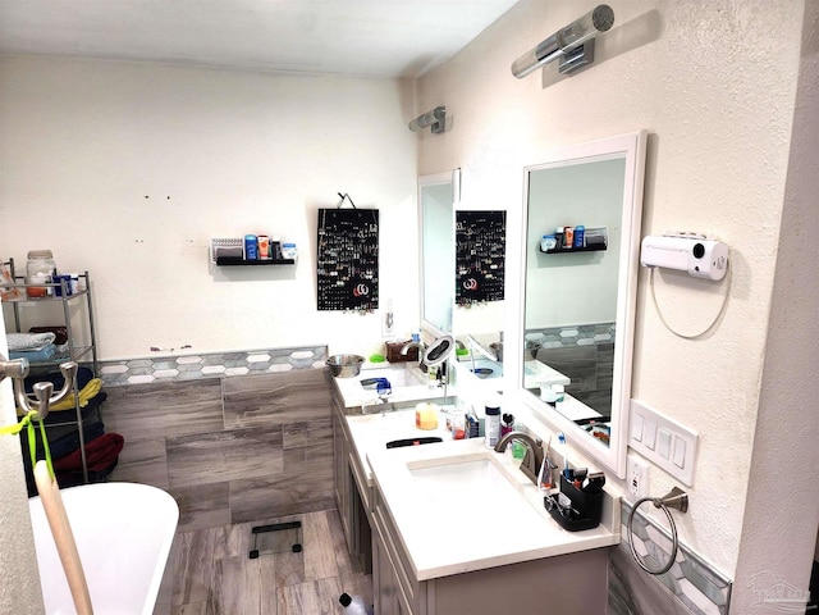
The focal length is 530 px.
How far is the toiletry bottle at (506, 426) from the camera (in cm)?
209.6
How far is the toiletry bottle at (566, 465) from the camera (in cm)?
178.0
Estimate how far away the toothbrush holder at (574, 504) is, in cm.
158.2
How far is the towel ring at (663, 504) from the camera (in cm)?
133.3
